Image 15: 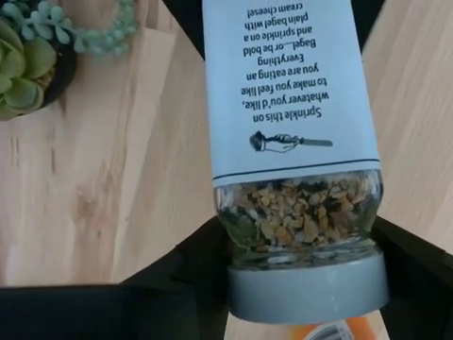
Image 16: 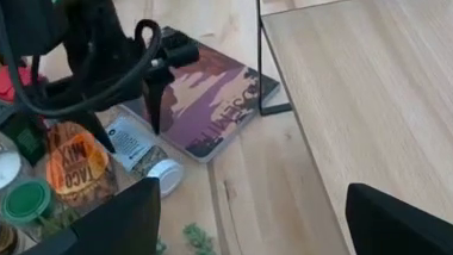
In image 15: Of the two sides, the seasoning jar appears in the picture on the right.
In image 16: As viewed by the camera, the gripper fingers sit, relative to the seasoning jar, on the right.
